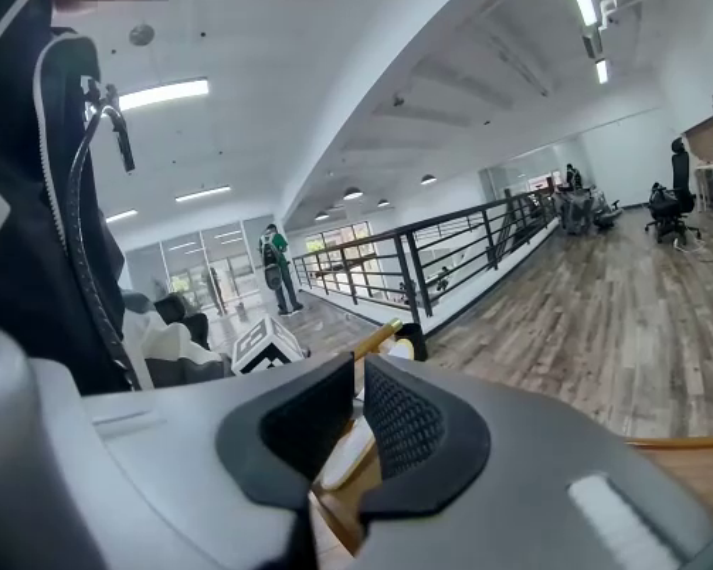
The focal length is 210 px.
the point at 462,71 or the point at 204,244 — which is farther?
the point at 204,244

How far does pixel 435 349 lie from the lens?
1.673 metres

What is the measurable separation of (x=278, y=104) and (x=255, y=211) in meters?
2.981

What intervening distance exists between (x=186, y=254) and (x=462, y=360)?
5924 millimetres

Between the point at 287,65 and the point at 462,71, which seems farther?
the point at 462,71

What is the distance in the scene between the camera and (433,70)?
7.717 feet

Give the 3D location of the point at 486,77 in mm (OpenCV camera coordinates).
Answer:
(2557, -3881, 2497)

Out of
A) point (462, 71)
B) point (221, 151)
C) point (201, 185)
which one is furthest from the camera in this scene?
point (201, 185)

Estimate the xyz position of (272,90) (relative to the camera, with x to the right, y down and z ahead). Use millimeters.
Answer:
(-1267, -2775, 2204)

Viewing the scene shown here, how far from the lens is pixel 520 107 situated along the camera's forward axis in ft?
11.629

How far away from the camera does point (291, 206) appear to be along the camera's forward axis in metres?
4.362

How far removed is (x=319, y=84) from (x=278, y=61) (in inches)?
26.68

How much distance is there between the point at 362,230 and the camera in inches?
226.93

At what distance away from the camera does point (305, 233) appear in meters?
5.508

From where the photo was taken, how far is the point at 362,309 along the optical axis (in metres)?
2.809

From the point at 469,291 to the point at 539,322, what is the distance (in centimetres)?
95.9

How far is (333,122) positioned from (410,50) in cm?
119.1

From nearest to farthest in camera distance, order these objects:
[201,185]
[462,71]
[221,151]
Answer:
[462,71], [221,151], [201,185]

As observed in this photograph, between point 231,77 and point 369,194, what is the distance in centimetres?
448.8

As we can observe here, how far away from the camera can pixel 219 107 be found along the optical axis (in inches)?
87.23

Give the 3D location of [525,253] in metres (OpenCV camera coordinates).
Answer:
(2.705, -0.417, 2.857)

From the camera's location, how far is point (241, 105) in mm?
2347
